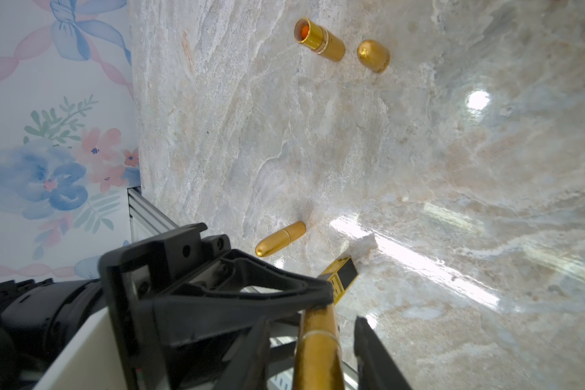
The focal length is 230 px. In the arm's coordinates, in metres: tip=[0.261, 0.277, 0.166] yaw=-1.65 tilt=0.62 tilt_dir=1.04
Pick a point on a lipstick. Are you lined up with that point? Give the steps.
Lipstick: at (316, 359)
Where the gripper would land if it went straight down: (405, 223)
Offset right in the picture ~ 0.007 m (as if seen from straight overhead; perspective puts the point's pixel left of the landing spot)
Offset up in the picture ~ 0.001 m
Picture right, in the arm's axes = (cos(yaw), sin(yaw)) = (cos(-1.65), sin(-1.65)) = (-0.079, -0.997)
Picture up, in the arm's axes = (-sin(yaw), cos(yaw)) = (0.997, -0.079)
Move = offset right * picture right + offset up * picture up = 0.007 * (-0.079, -0.997) + 0.001 * (0.997, -0.079) = (0.000, -0.007) m
New position = tip + move = (0.261, 0.277) + (0.000, -0.007) = (0.261, 0.270) m
Distance to move = sqrt(0.000**2 + (-0.007)**2) = 0.007 m
Lined up (within 0.02 m)? 0.007 < 0.02, so yes
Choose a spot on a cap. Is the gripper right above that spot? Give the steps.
Cap: at (373, 56)
Where the gripper would land if it went straight down: (405, 223)
Offset right in the picture ~ -0.028 m
Offset up in the picture ~ 0.133 m
Picture right, in the arm's axes = (cos(yaw), sin(yaw)) = (cos(-1.65), sin(-1.65)) = (-0.079, -0.997)
Picture up, in the arm's axes = (-sin(yaw), cos(yaw)) = (0.997, -0.079)
Move = offset right * picture right + offset up * picture up = -0.028 * (-0.079, -0.997) + 0.133 * (0.997, -0.079) = (0.135, 0.017) m
New position = tip + move = (0.261, 0.277) + (0.135, 0.017) = (0.396, 0.294) m
Distance to move = sqrt(0.135**2 + 0.017**2) = 0.136 m
Lined up (within 0.02 m)? 0.136 >= 0.02, so no
